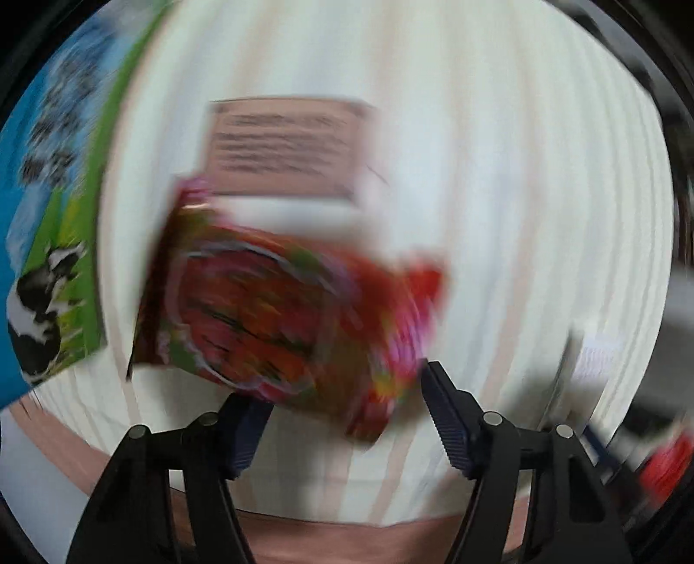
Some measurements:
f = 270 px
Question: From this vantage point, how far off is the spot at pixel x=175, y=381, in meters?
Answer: 0.098 meters.

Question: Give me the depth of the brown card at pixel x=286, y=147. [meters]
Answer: 0.079 meters.

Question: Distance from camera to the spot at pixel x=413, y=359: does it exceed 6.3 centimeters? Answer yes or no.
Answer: Yes.

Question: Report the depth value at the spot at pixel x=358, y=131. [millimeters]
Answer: 79 millimeters.

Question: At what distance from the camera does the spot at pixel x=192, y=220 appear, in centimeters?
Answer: 6.9 centimeters.

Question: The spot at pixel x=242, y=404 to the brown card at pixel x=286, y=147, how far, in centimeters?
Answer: 8.7 centimeters.

